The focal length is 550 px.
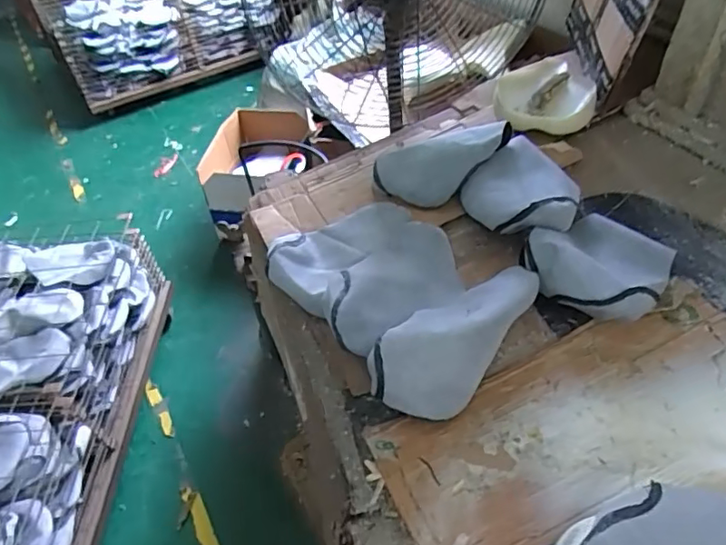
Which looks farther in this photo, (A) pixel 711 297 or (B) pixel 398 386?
(A) pixel 711 297

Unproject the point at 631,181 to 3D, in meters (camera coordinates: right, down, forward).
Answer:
(0.499, -0.170, 1.015)

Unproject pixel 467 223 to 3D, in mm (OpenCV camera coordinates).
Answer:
(186, -86, 971)

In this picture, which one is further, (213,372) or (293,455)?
(213,372)

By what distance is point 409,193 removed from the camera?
100.7 cm

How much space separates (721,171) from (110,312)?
58.64 inches

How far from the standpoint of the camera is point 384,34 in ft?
3.95

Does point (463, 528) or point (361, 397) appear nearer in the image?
point (463, 528)

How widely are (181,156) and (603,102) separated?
2184 mm

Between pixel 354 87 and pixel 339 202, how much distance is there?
0.46 m

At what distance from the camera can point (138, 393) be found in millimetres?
1654

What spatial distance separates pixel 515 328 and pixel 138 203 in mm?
2112

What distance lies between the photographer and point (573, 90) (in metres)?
1.10

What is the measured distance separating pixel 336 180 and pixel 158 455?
101.4cm

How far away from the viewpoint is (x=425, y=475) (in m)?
0.69

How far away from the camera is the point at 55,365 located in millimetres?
1344

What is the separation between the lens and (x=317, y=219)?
106.7 centimetres

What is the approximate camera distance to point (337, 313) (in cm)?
80.5

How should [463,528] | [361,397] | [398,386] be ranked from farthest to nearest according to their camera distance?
[361,397], [398,386], [463,528]

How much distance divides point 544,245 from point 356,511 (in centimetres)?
47.0

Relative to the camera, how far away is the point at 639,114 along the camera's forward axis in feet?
3.69

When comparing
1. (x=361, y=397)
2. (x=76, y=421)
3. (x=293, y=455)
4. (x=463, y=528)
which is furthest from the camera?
(x=293, y=455)

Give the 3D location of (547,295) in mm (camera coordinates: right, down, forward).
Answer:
(278, 35, 822)
